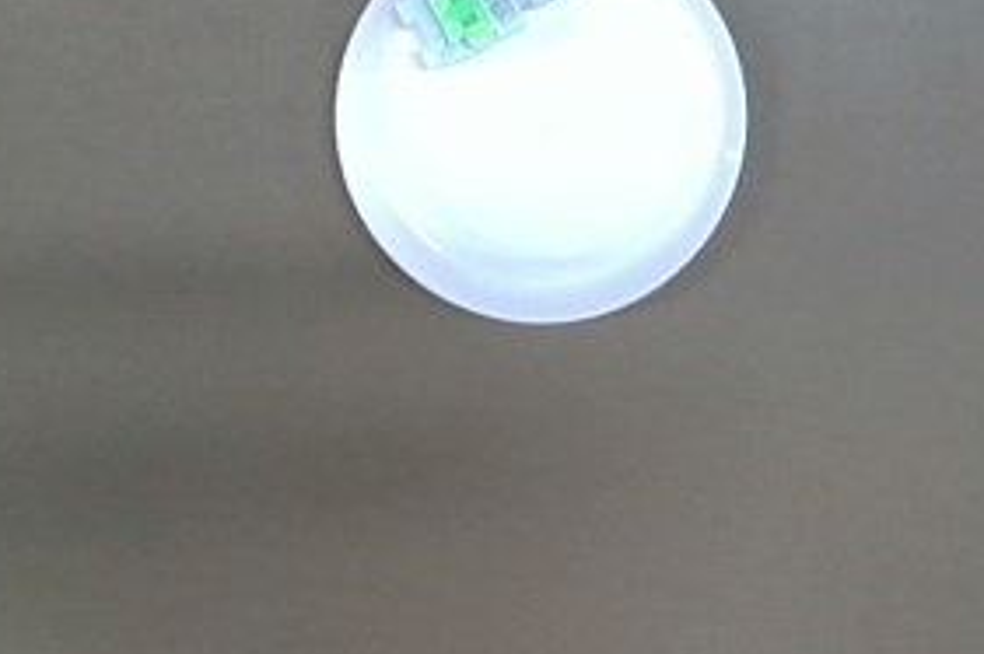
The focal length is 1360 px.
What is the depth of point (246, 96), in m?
0.62
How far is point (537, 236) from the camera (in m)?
0.63
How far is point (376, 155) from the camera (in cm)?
61.9
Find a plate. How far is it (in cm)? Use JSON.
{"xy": [548, 176], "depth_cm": 62.5}
